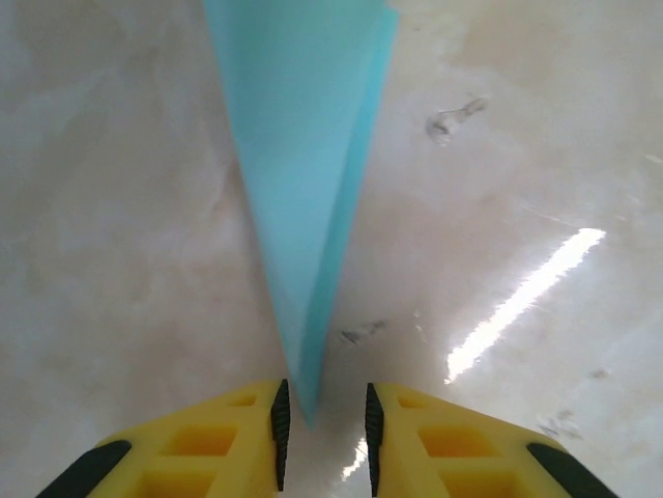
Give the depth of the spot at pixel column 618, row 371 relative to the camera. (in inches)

3.8 in

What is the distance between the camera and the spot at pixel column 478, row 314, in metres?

0.097 m

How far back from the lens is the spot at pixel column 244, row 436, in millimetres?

66 mm

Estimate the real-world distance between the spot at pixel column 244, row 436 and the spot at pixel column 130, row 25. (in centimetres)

9.1 cm

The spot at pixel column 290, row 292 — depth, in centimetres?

9.8 cm

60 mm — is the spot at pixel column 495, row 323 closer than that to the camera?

No

